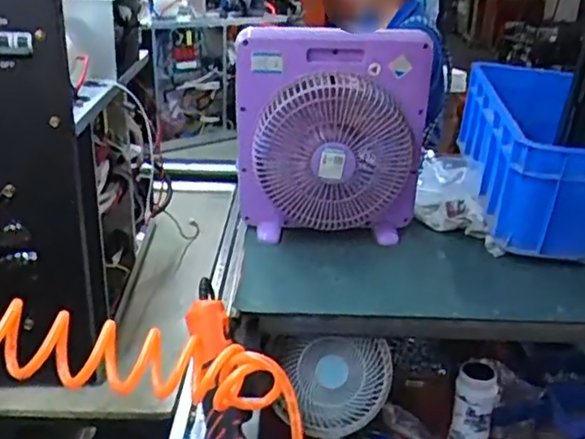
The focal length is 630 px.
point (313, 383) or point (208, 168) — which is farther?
point (208, 168)

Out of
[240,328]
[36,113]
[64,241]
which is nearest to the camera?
[36,113]

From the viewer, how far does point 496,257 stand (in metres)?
1.042

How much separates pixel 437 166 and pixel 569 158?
0.334 metres

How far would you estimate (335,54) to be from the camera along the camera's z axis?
0.950m

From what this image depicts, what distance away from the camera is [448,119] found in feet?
7.404

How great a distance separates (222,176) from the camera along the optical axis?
1.535 metres

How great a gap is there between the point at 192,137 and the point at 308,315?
30.86 inches

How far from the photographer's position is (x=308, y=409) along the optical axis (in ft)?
3.346

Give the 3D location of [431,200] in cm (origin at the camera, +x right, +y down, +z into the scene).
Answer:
(25.9, -3.6, 116.7)

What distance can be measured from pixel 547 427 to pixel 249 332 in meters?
0.668

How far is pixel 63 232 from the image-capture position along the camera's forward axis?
68.8cm

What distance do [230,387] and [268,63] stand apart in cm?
57.1

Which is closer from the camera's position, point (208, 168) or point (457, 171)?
point (457, 171)

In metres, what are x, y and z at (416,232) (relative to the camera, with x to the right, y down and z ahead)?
(0.222, 0.024, 1.127)

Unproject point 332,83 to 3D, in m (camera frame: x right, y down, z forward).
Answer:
(0.060, -0.205, 0.947)

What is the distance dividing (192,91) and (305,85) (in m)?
0.670

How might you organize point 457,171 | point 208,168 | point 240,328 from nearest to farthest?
point 240,328, point 457,171, point 208,168

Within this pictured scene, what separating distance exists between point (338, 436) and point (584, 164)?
0.584 metres

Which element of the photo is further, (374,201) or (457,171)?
(457,171)

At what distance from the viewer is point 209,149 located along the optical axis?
1557mm

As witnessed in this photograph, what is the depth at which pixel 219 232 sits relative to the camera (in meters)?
1.137

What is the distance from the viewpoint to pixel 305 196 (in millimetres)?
1028
